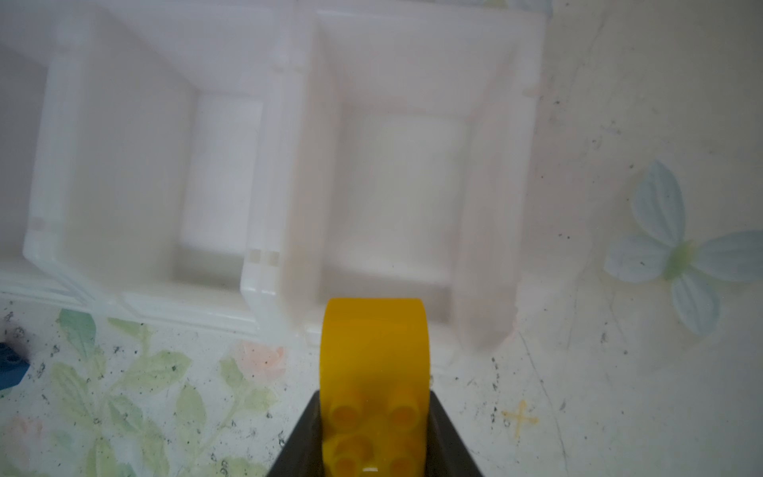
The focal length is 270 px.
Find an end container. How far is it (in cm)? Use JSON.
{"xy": [413, 62], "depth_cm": 15.2}
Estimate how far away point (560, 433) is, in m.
0.193
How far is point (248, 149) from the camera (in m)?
0.210
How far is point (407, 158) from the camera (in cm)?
20.1
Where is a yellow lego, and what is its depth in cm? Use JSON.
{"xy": [373, 338], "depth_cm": 7.5}
